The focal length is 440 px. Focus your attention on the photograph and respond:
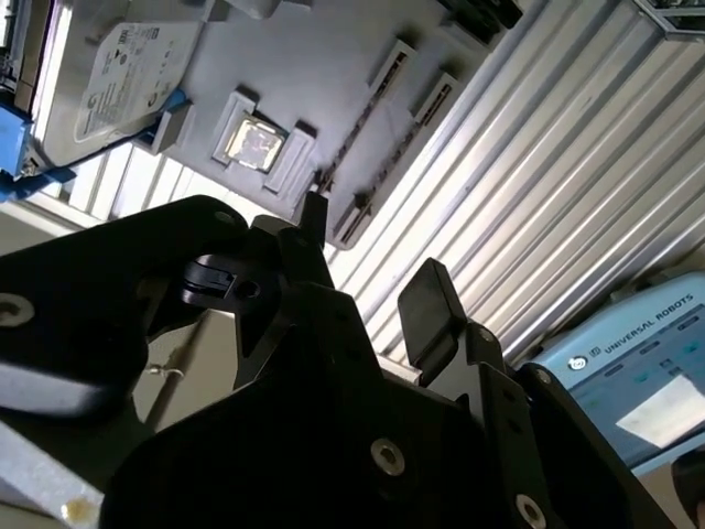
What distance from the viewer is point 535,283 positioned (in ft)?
1.281

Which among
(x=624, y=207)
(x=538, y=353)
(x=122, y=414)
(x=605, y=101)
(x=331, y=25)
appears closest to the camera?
(x=122, y=414)

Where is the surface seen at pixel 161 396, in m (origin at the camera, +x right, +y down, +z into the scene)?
(-0.235, 0.164, 0.537)

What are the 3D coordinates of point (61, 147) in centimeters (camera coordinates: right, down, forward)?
(-13.2, -5.3, 19.7)

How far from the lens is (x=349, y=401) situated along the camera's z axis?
0.069 m

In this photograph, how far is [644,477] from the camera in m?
0.511

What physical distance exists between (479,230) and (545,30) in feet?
0.497

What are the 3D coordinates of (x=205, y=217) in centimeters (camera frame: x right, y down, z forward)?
(-3.4, -1.1, 10.2)

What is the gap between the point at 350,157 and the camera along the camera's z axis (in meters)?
0.326

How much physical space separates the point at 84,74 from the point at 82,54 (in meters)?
0.011

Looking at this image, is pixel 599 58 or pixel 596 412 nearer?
pixel 599 58

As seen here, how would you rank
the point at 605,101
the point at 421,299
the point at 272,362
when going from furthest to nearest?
the point at 605,101 → the point at 421,299 → the point at 272,362

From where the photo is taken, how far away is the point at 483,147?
0.329m

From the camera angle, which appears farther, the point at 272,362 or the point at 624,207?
the point at 624,207

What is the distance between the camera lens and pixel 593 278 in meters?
0.388

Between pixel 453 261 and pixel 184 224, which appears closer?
pixel 184 224

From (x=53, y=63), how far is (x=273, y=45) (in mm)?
155

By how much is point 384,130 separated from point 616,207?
7.95 inches

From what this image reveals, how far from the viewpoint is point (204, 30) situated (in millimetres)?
285

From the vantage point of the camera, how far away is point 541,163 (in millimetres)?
335

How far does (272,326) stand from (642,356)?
406 mm

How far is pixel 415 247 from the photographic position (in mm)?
374
